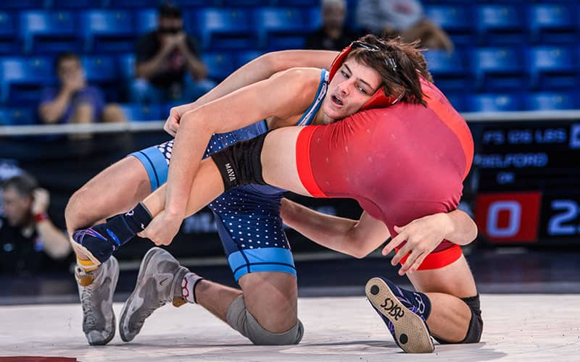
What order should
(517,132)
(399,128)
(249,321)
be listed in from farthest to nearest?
(517,132) > (249,321) > (399,128)

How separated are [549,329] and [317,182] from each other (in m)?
1.15

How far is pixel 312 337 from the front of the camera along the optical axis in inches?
259

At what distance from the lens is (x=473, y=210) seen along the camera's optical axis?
1191 cm

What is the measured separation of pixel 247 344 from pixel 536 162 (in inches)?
235

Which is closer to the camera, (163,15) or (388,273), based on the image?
(388,273)

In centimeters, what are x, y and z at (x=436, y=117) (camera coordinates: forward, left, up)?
(557, -45, 20)

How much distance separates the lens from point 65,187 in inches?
432

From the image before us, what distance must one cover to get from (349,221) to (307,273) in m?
4.16

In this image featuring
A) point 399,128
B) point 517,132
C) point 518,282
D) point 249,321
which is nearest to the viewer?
point 399,128

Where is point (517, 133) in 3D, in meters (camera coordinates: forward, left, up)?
(11.89, -1.50, 0.31)

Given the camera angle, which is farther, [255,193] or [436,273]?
[255,193]

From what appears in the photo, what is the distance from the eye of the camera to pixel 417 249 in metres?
5.16

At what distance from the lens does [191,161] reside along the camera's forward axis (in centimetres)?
545

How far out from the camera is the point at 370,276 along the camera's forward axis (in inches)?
411

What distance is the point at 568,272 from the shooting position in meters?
10.3

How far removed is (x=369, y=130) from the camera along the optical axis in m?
5.36

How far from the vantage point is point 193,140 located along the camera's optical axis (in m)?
5.47

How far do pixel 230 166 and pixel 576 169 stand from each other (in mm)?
6525

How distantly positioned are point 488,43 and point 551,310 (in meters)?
8.77

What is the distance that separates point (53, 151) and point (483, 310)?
415cm

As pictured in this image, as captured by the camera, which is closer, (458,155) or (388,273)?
(458,155)

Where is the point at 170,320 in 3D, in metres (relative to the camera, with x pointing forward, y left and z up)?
(7.60, 0.51, -0.59)
